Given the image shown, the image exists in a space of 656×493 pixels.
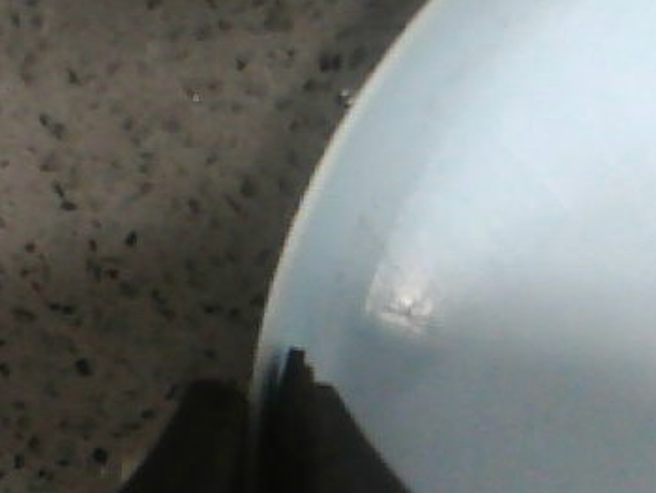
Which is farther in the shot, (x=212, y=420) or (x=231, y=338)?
(x=231, y=338)

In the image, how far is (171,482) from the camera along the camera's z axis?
9.2 centimetres

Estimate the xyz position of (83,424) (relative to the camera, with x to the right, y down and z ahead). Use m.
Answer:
(-0.036, 0.026, 0.133)

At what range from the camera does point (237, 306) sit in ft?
0.437

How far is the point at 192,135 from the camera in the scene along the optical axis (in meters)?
0.131

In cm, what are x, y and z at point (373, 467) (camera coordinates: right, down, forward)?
(0.5, 2.4, 10.0)

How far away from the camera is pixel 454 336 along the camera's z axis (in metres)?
0.138

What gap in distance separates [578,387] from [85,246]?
0.075 m

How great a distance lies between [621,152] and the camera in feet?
0.449

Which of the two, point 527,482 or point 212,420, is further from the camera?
point 527,482

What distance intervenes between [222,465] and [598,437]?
6.7 centimetres

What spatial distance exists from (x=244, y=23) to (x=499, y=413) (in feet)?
0.224

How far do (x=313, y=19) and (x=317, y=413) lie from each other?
5.5 cm

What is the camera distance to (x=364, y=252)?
0.136m

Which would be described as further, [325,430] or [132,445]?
[132,445]

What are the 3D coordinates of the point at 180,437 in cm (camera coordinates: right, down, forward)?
(-1.7, 2.2, 10.4)

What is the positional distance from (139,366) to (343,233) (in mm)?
36

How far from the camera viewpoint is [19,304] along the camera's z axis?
0.430 ft

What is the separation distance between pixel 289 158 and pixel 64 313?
40mm

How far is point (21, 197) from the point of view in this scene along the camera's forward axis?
0.130 meters

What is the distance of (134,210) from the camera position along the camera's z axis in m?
0.131
